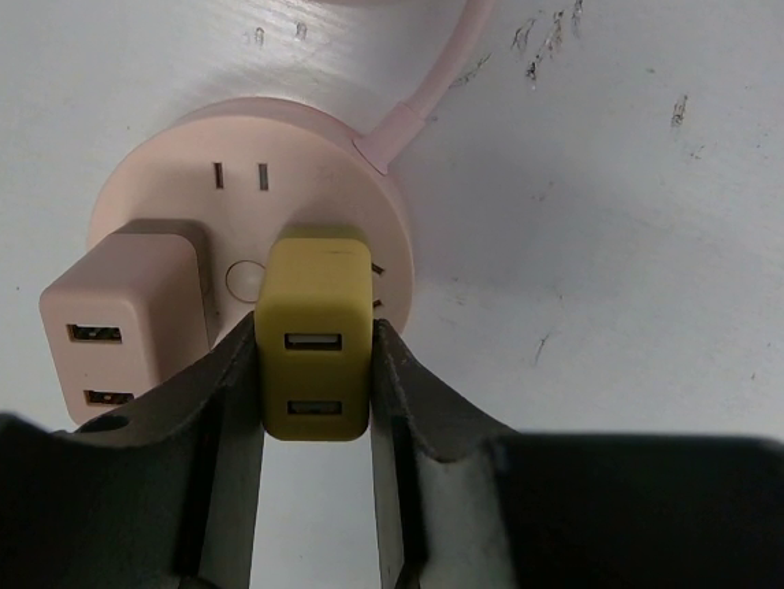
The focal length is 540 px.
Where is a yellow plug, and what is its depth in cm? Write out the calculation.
Pixel: (314, 311)
Endpoints: (256, 334), (371, 334)
Size in pixels = 371 − 256 = 115 px
Real size ≈ 2.6 cm
Distance = focal length × real size / size in pixels = 540 × 2.6 / 115 = 12.2 cm
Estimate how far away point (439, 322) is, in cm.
19.4
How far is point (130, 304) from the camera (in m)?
0.122
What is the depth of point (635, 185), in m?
0.168
